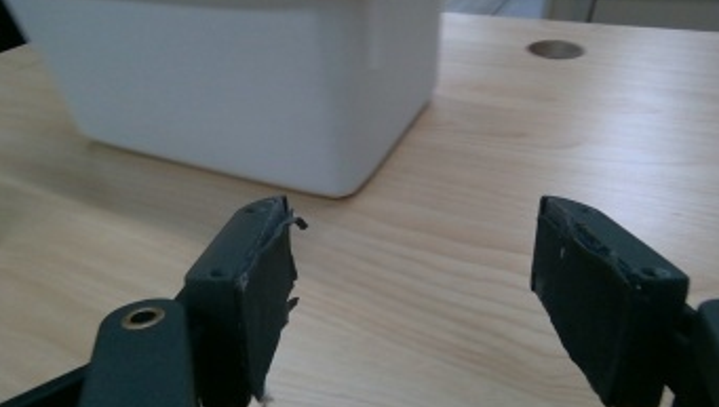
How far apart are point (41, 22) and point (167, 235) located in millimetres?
143

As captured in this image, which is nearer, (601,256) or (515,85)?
(601,256)

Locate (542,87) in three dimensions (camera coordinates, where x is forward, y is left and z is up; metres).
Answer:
(0.345, -0.141, 0.089)

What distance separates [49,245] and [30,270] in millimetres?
18

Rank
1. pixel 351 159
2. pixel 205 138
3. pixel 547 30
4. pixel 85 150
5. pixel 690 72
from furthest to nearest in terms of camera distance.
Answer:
pixel 547 30 → pixel 690 72 → pixel 85 150 → pixel 205 138 → pixel 351 159

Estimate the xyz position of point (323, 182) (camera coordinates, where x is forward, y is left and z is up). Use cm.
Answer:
(24.2, 1.8, 1.1)

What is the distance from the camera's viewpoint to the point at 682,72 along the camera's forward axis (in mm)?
349

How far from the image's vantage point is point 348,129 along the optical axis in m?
0.224

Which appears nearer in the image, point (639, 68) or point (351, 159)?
point (351, 159)

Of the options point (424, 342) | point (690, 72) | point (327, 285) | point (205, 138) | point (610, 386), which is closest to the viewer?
point (610, 386)

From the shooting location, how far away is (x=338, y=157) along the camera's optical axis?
230 millimetres

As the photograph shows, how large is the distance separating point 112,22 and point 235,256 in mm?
214

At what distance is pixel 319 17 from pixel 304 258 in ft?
0.352

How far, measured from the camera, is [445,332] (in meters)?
0.180

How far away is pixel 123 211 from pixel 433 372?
0.195 m

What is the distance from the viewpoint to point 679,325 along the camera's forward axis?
6.7cm

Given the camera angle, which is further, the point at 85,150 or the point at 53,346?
the point at 85,150

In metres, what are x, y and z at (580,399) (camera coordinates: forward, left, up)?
(0.154, -0.076, -0.067)

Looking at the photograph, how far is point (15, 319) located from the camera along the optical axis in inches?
8.07

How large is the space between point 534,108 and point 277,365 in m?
0.249

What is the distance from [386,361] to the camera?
172mm

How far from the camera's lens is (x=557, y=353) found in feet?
0.552

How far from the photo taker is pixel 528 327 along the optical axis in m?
0.178
